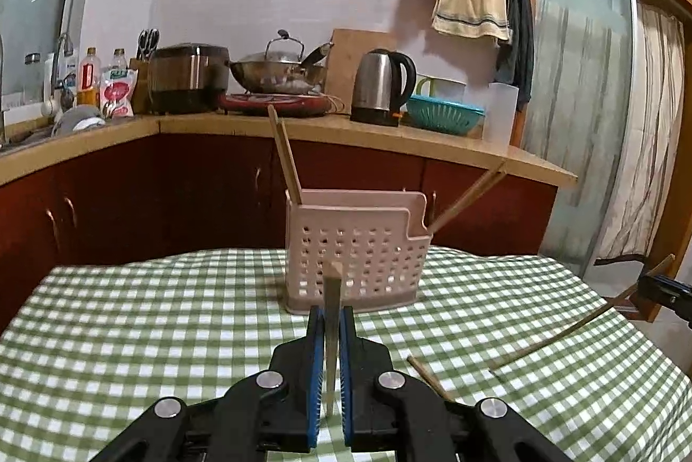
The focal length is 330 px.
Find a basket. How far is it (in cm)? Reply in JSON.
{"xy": [374, 232], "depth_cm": 37.3}
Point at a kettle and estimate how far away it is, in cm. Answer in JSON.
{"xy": [380, 93], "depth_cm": 86.3}
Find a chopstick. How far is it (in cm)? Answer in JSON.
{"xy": [285, 156], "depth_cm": 32.3}
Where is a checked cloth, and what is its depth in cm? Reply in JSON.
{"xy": [100, 342], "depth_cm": 29.4}
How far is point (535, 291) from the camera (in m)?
0.498
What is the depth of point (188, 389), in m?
0.272
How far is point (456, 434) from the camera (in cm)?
6.1
